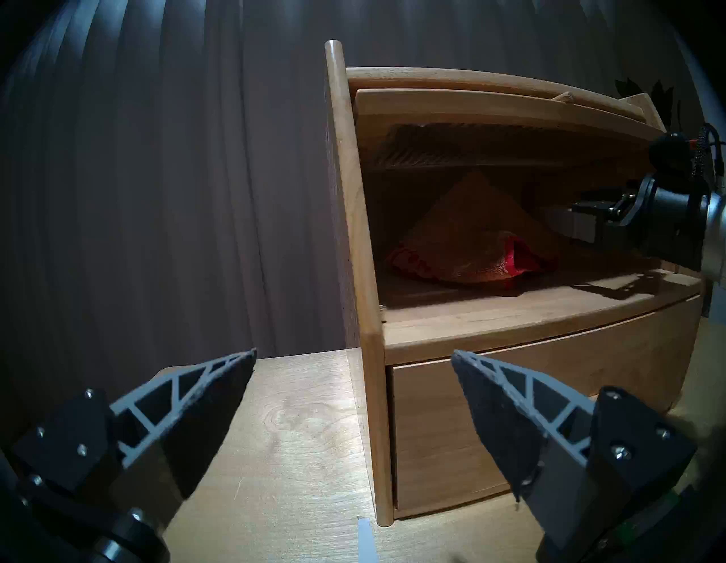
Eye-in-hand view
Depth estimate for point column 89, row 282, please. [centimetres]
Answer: 94.3 cm.
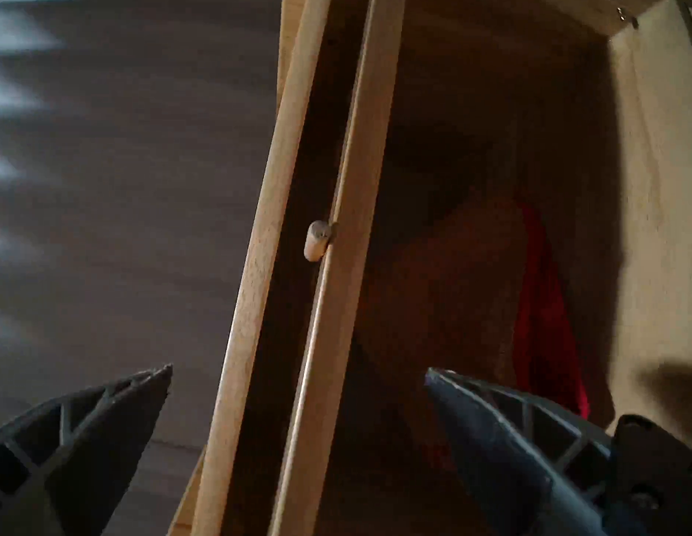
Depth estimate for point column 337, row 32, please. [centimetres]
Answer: 21.2 cm.
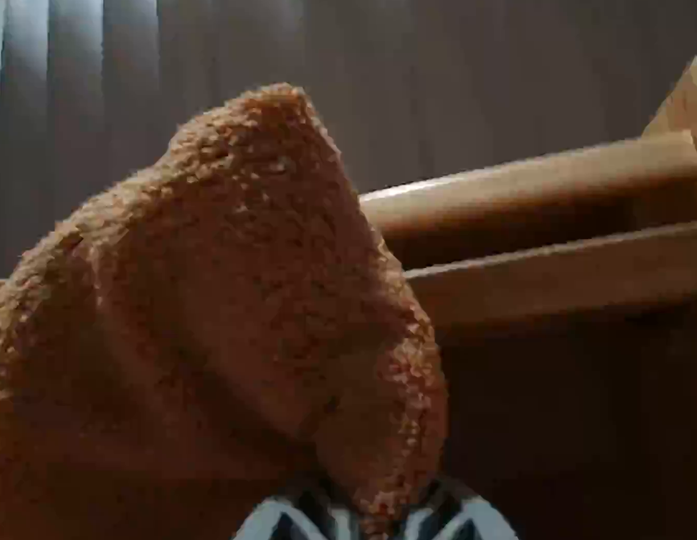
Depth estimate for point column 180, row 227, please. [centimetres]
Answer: 10.5 cm.
